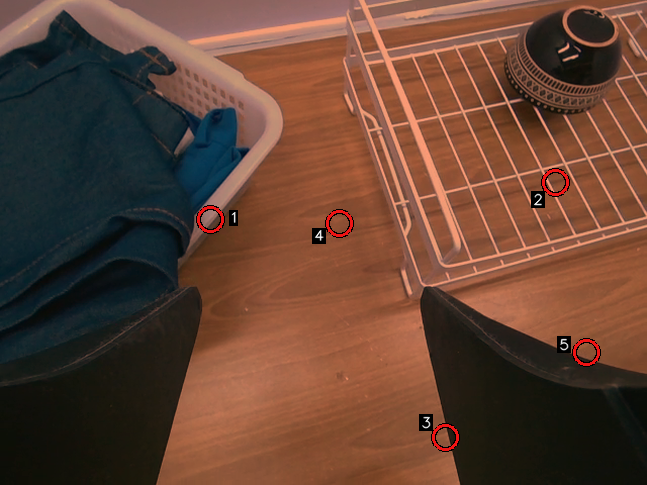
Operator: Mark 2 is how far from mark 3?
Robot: 29.8 centimetres
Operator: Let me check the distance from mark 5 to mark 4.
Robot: 26.9 centimetres
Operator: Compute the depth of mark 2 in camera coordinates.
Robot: 43.8 centimetres
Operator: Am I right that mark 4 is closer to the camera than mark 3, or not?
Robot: nope
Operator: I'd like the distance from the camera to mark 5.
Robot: 37.4 centimetres
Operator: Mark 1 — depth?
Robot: 29.4 centimetres
